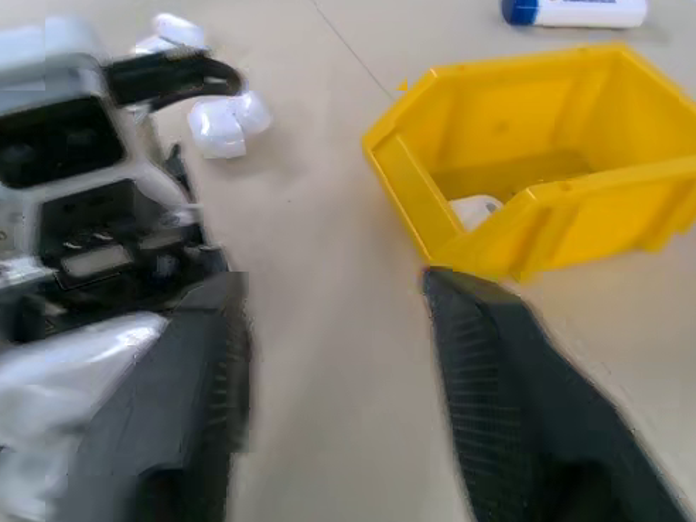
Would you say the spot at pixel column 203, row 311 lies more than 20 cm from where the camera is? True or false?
false

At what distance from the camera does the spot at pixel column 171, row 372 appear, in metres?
0.066 m

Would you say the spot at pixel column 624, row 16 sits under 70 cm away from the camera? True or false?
true

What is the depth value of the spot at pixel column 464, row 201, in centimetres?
32.7 cm

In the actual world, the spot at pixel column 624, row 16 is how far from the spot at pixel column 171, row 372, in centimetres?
58.7 cm

